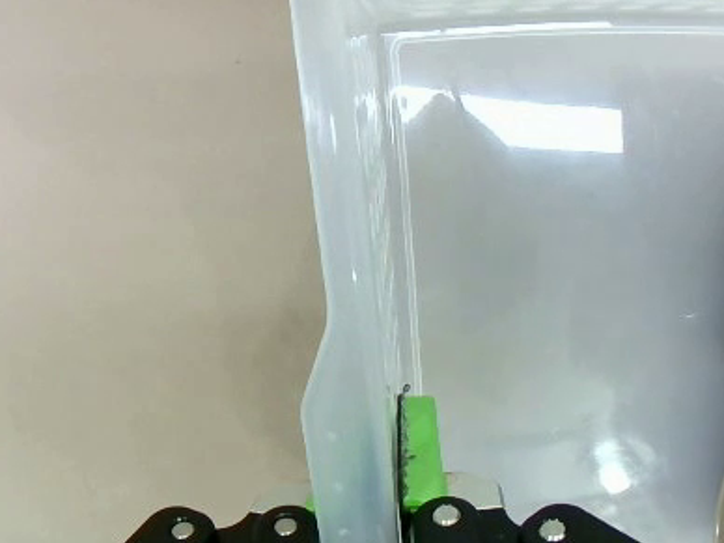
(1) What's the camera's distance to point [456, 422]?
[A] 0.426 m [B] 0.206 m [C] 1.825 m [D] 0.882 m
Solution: [B] 0.206 m
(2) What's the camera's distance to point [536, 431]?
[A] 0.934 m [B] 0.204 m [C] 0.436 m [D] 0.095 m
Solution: [B] 0.204 m
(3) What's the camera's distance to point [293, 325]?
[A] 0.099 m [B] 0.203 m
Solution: [B] 0.203 m
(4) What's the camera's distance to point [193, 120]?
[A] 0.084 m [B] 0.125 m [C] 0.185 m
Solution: [C] 0.185 m
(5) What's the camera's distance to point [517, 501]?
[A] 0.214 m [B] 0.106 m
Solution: [A] 0.214 m
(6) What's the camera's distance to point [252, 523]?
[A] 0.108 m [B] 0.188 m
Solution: [A] 0.108 m
